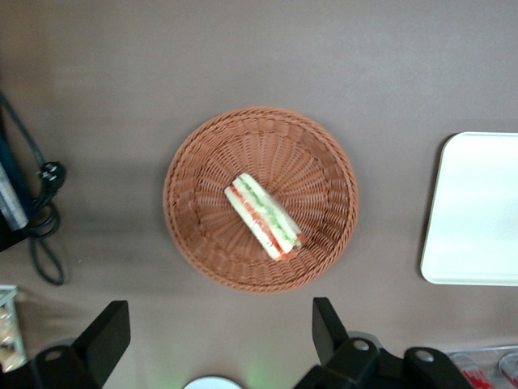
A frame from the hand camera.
Does the basket fit in 20 cm of space side to side? Format: JSON
Answer: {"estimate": false}
The sandwich — how wide is it in reality? Use cm. Format: JSON
Answer: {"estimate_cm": 5.5}
Say how far the basket near (194, 235) is from the sandwich near (263, 215). Use cm. Format: JSON
Answer: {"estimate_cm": 14.1}
